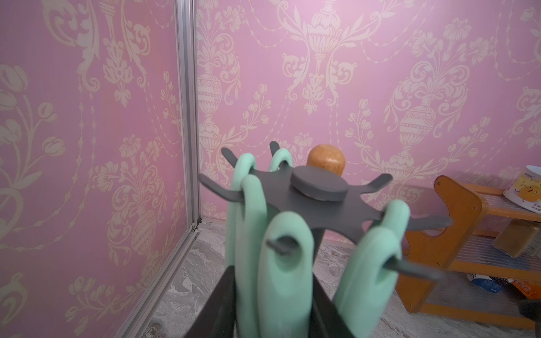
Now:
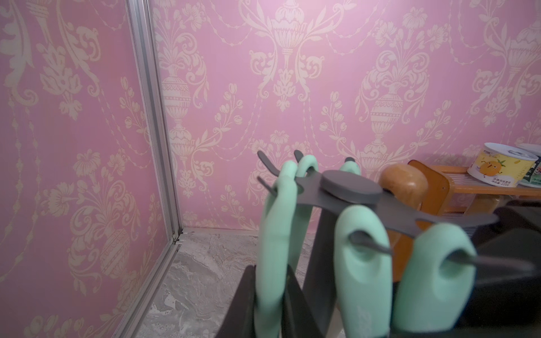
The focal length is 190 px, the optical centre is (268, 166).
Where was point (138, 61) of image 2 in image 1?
[179, 57]
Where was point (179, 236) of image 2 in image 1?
[198, 224]
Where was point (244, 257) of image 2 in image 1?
hidden
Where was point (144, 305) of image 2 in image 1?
[163, 283]
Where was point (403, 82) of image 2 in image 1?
[439, 94]
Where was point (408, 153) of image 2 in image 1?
[437, 168]
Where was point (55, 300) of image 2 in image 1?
[94, 265]
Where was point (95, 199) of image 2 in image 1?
[133, 180]
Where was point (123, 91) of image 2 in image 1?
[165, 84]
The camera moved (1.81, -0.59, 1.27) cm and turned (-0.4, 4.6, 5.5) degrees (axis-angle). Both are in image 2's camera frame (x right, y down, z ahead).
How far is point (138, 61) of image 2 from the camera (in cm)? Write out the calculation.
In image 1: (179, 57)
Lens distortion: small, but non-square pixels can throw off triangulation
Depth by eye ≈ 42.7 cm
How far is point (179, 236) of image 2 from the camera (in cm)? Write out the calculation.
In image 1: (198, 224)
Lens distortion: small
With the camera's turn undone = (198, 224) rotated by (0.4, -4.6, -5.5) degrees = (186, 232)
Disparity in x = 186 - 179 = 7 px, too small to triangulate
Depth by eye ≈ 61.4 cm
